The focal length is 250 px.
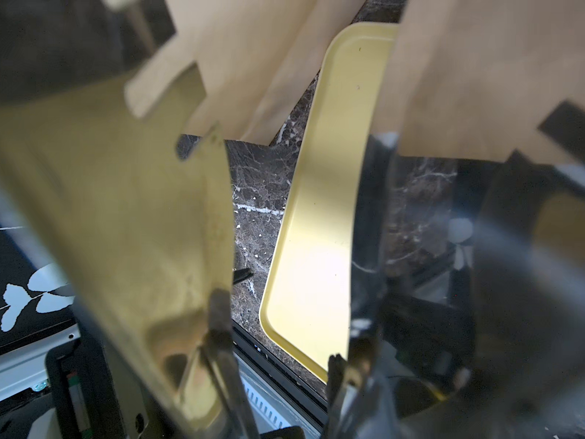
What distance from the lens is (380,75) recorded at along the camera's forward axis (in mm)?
254

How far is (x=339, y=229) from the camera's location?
0.987 ft

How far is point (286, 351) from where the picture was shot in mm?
354

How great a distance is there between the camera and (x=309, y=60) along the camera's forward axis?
27.5 centimetres

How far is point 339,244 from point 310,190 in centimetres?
7.2

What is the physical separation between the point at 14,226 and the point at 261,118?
0.592 m

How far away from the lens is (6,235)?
47.4 cm

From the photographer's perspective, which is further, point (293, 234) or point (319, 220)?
point (293, 234)

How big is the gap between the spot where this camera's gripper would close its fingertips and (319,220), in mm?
228

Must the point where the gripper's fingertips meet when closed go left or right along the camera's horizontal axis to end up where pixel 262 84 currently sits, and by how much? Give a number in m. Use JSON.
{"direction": "left", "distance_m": 0.026}

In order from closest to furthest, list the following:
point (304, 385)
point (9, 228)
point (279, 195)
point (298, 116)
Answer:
1. point (298, 116)
2. point (279, 195)
3. point (304, 385)
4. point (9, 228)

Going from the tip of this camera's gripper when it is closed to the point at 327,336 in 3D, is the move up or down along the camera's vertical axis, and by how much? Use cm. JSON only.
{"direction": "down", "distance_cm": 9.4}

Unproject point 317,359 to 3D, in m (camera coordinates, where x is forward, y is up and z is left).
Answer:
(0.343, -0.183, -0.034)

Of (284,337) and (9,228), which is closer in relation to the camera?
(284,337)

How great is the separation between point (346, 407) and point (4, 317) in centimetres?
82.0

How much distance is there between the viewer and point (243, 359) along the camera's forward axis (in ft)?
1.437

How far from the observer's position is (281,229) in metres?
0.331

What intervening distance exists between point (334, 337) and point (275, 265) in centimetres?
11.8

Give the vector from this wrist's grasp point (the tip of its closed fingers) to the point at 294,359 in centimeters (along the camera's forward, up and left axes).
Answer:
(28.2, -15.0, -0.7)

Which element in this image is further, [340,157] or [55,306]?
[55,306]

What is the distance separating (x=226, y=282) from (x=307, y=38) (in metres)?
0.248

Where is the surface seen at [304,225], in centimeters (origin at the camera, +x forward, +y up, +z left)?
(32.4, -0.8, -1.5)

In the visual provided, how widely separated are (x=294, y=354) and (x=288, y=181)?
0.759 feet

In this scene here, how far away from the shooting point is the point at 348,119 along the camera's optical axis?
10.83 inches

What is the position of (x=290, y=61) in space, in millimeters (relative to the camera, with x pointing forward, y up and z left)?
(258, 151, 2)

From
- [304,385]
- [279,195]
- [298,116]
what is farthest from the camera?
[304,385]

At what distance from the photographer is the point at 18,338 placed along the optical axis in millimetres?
553
